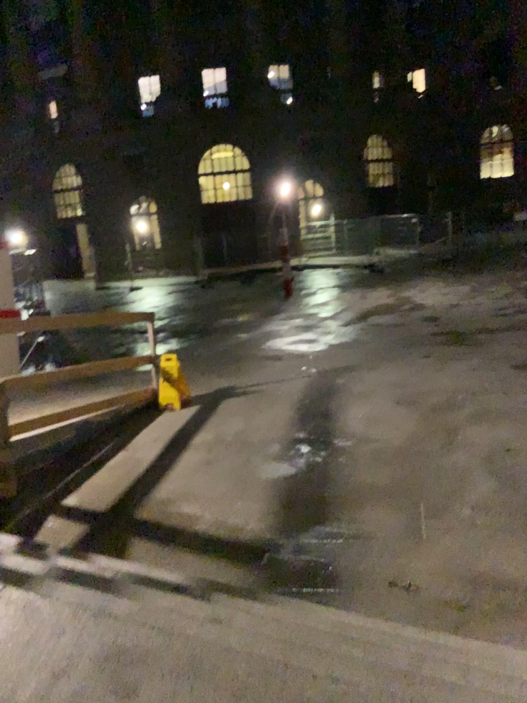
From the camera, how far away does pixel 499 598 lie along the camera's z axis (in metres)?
3.20

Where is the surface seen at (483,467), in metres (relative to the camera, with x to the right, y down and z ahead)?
(1.79, 1.00, 4.78)

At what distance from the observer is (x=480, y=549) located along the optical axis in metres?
3.65

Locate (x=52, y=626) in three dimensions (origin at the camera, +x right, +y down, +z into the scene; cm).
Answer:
(-73, 98, 206)

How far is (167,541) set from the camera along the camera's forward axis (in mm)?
4074

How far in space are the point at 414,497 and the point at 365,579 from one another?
110cm

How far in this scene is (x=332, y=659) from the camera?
1.92 metres

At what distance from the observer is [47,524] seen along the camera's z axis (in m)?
4.42

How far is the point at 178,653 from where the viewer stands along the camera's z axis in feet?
6.15

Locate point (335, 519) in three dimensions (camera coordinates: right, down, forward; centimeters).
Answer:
(52, 125, 419)

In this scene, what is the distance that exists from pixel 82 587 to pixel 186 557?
4.02 ft

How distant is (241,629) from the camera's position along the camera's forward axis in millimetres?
2234

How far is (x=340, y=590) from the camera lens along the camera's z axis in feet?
11.0

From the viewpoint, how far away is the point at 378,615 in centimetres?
310
